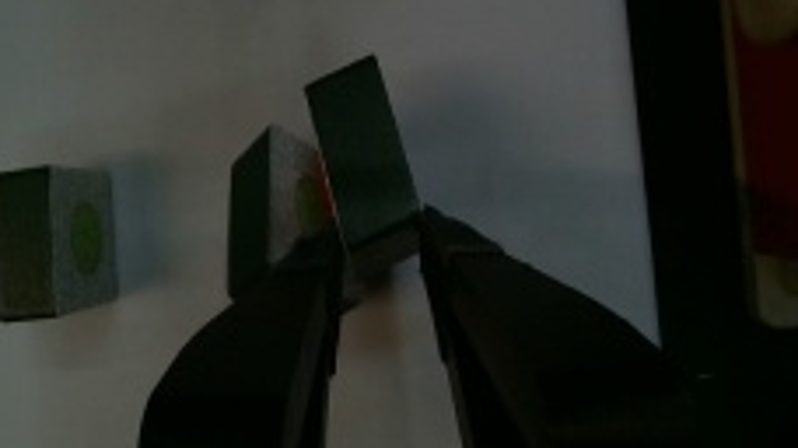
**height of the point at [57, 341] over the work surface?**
0 cm.

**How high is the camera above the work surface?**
19 cm.

